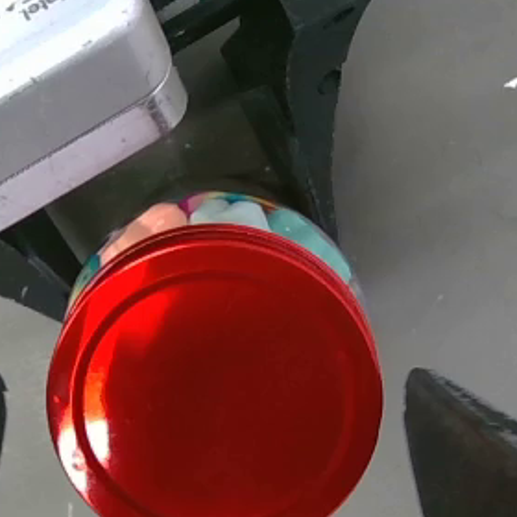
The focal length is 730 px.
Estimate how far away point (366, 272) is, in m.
0.26
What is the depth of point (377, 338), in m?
0.27
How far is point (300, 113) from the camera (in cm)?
19.0
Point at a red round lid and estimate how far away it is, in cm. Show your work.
Location: (216, 386)
Opposite edges: (48, 391), (381, 391)
Size in pixels = 381 - 48 = 333 px
Actual size ~ 6.0 cm
Depth = focal length * actual size / size in pixels = 730 * 6.0 / 333 = 13.2 cm
